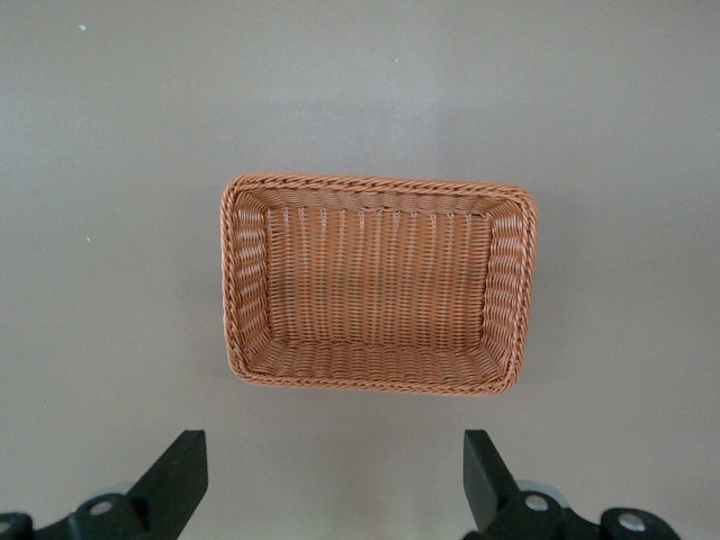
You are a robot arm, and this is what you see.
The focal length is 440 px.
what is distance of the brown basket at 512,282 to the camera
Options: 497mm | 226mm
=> 497mm
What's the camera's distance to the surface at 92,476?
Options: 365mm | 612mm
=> 612mm
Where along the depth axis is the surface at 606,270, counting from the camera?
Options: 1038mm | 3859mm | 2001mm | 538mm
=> 538mm
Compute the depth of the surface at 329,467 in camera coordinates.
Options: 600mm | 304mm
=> 600mm
